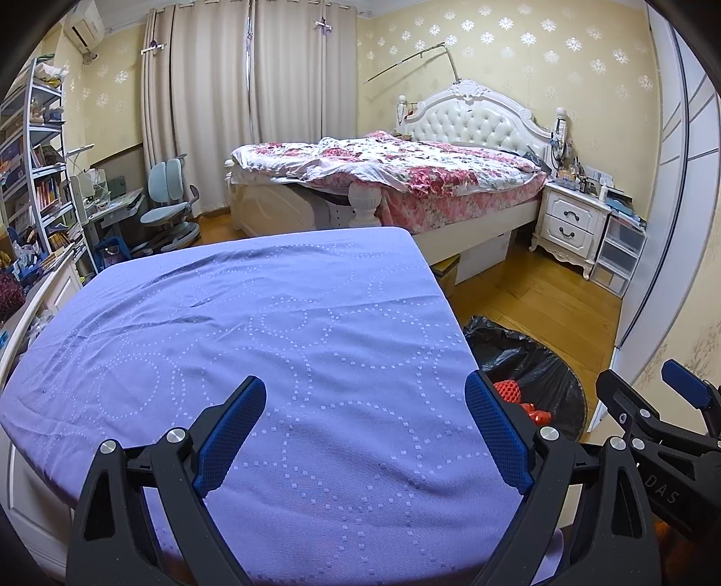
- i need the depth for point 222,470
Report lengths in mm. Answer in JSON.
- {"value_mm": 70}
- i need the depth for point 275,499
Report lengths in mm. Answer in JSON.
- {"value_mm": 149}
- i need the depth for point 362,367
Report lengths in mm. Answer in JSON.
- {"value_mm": 248}
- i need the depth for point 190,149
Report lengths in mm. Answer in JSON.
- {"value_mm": 2020}
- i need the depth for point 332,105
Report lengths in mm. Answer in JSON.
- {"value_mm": 2672}
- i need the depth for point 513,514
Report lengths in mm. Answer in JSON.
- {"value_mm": 126}
